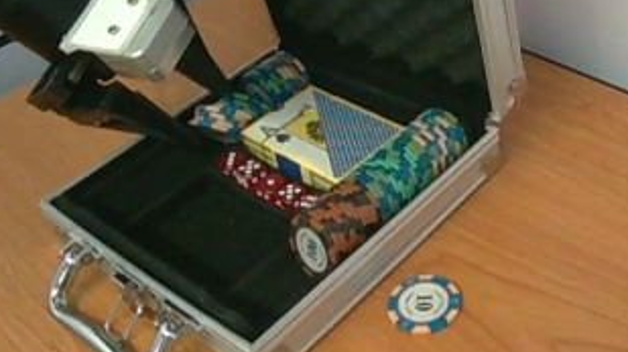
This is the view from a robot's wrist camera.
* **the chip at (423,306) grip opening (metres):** 0.04
